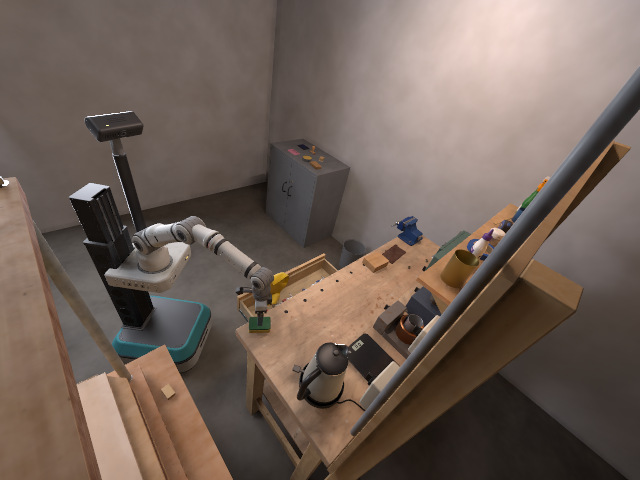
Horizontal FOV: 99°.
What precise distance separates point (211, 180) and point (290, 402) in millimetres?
2990

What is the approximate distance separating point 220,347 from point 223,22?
9.398ft

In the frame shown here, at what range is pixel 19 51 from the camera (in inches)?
72.69

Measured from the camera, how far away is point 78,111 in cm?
221.4

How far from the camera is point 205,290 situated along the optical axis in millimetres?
2377

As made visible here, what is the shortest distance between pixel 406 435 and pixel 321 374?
1.320 feet

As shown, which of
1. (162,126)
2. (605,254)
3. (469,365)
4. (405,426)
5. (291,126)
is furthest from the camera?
(291,126)

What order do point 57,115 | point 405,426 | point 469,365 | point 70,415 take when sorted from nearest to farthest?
point 70,415
point 469,365
point 405,426
point 57,115

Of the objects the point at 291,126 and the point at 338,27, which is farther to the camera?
the point at 291,126

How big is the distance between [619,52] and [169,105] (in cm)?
318.7

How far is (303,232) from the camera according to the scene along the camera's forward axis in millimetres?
2919

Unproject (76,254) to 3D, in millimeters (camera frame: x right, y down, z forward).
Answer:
(-2161, 129, 2417)

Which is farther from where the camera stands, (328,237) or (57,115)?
(328,237)

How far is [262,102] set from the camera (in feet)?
10.647

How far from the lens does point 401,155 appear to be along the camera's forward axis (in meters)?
2.286

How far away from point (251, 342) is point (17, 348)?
938mm

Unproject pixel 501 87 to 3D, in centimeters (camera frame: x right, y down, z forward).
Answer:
(110.5, -92.8, 165.8)

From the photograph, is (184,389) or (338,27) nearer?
(184,389)

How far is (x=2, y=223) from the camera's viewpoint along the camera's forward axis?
42.5cm

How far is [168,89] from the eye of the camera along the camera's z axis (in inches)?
99.99

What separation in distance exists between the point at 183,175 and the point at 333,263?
6.494 ft

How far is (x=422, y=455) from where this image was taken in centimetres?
173.4

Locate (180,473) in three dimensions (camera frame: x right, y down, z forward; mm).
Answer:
(-433, 725, 846)
